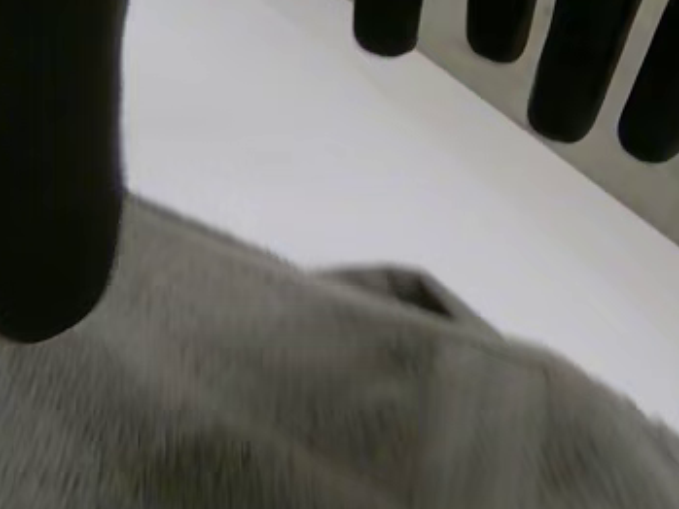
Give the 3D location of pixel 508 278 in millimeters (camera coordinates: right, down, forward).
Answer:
(109, 15, 486)

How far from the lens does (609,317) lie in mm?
487

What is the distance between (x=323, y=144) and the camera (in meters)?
0.54

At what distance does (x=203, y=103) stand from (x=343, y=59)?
174 millimetres

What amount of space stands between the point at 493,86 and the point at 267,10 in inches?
8.63

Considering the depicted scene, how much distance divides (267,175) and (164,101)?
91 mm

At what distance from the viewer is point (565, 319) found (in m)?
0.47

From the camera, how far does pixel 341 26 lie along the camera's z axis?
72.9cm

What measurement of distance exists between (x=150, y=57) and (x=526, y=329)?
322mm

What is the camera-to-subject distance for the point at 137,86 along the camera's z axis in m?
0.52

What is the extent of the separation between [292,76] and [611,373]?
1.077 feet

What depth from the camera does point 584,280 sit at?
51.0 cm

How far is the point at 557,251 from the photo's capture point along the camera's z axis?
52.8 cm

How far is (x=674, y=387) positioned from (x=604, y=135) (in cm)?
26.4

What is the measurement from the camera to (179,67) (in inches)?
21.93

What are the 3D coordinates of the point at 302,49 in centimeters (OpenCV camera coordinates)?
(-3.0, -17.2, 64.4)

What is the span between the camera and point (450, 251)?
489 millimetres

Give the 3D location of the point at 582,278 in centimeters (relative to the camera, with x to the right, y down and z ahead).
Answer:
(16.5, 1.6, 51.2)
